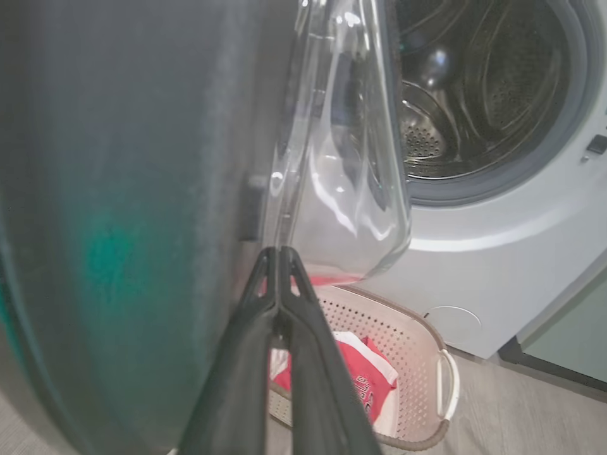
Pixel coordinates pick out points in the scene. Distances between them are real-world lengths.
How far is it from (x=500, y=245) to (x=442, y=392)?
24.4cm

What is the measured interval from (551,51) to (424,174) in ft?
0.745

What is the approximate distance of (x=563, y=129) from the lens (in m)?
0.404

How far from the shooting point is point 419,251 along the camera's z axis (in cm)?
56.5

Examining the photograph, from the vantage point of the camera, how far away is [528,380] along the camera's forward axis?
0.691 meters

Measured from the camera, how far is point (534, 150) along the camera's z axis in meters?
0.431

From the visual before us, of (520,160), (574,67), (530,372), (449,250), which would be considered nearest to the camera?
(574,67)

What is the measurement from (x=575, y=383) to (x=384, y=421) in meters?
0.484

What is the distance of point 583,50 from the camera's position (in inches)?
13.80

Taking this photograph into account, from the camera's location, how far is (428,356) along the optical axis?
54.4 cm

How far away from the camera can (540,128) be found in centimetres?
41.6

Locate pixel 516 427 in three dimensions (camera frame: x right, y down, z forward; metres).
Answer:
(0.407, 0.383, 0.604)

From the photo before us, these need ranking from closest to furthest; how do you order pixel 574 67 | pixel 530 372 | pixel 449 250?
pixel 574 67 < pixel 449 250 < pixel 530 372

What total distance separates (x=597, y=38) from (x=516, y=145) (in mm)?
146

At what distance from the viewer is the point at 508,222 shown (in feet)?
1.644

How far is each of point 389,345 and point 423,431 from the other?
0.174 metres

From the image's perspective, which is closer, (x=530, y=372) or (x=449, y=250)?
(x=449, y=250)

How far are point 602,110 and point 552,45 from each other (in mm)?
104

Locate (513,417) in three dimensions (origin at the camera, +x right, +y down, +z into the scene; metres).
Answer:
(0.409, 0.371, 0.617)

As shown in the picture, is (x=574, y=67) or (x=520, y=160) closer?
(x=574, y=67)

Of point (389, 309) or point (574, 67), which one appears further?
point (389, 309)

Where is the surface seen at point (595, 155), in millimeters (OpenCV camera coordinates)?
(384, -94, 410)

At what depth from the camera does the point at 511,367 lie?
70.8 centimetres
